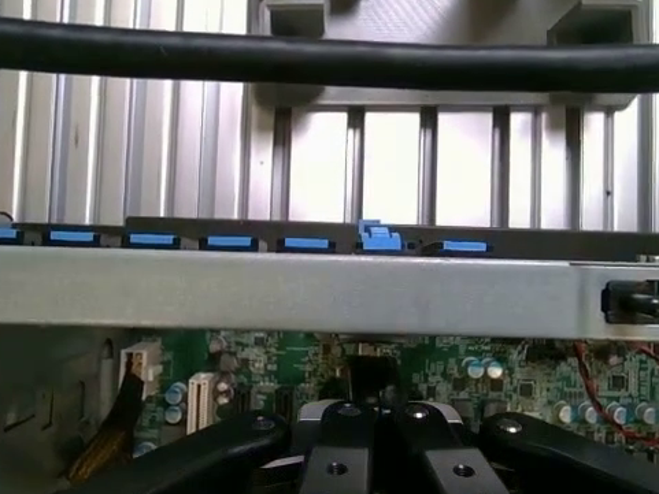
Q: Is the green motherboard at column 495, row 378 less than 60 centimetres from the camera?
a) Yes b) No
A: a) Yes
Q: What is the true 3D distance from the silver case wall at column 302, row 288 to the point at column 567, row 149?
a) 14 centimetres b) 23 centimetres
A: b) 23 centimetres
Q: How much distance separates the camera from the silver case wall at column 302, row 288?
a) 12 centimetres b) 17 centimetres c) 36 centimetres d) 24 centimetres
A: a) 12 centimetres
